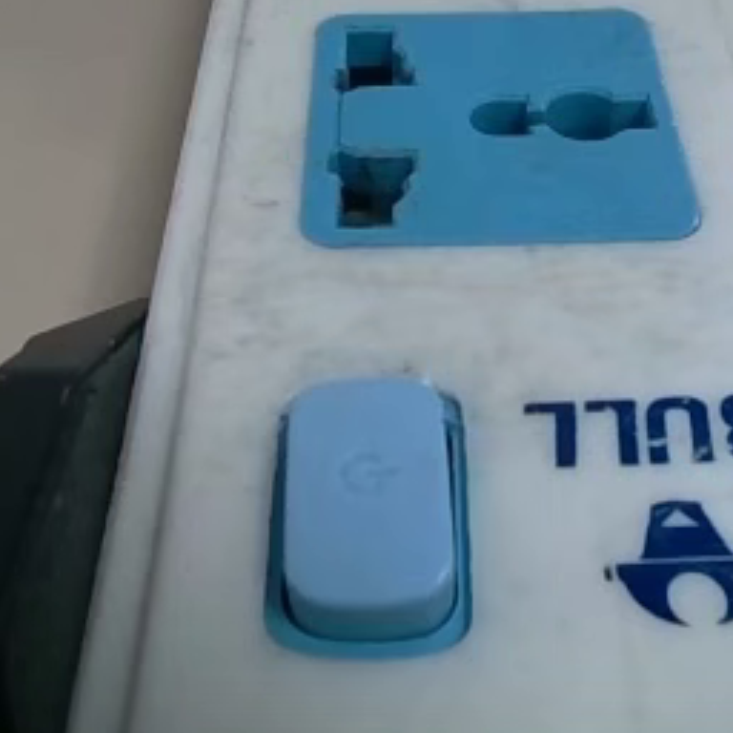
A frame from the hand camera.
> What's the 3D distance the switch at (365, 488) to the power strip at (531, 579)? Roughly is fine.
Around 0.01 meters
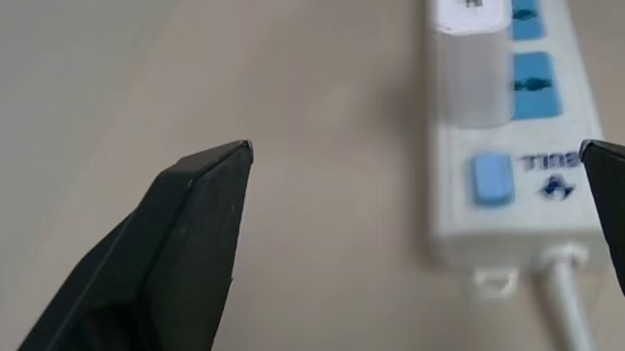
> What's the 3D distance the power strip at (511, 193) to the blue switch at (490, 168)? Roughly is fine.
Around 0.01 meters
